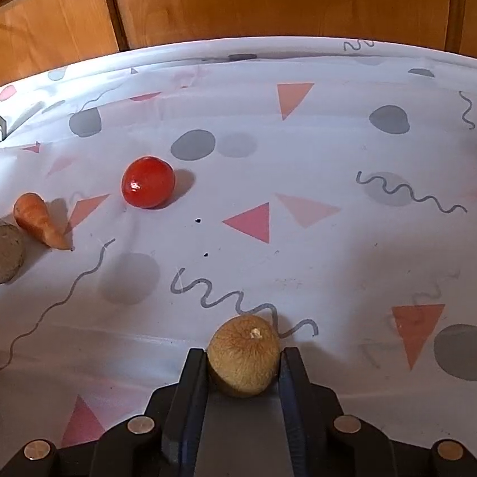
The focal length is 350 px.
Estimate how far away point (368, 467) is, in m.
0.06
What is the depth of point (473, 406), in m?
0.10
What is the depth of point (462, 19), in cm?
25.1
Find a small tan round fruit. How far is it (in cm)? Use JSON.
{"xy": [243, 361], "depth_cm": 10.8}
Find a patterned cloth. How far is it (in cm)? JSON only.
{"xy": [418, 239], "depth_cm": 15.4}
